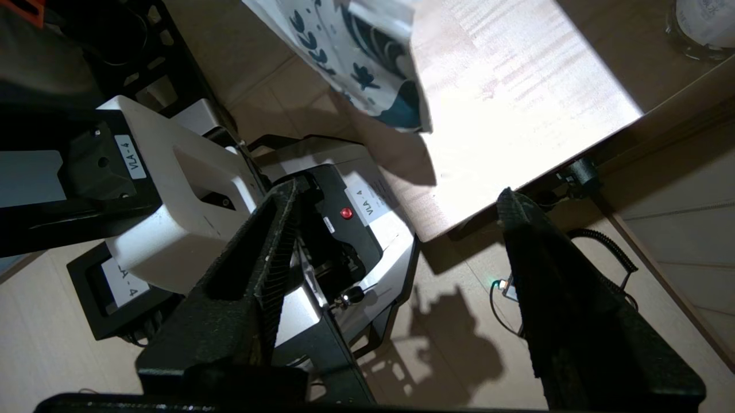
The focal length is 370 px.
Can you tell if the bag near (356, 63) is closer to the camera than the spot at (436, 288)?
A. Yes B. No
A.

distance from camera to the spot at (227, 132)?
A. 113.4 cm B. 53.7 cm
B.

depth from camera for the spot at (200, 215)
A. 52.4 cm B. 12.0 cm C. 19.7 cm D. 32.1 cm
D.

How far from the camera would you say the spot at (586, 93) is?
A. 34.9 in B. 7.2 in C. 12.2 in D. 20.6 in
C.

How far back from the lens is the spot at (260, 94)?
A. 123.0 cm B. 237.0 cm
A.

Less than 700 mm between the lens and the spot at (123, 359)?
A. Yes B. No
B.

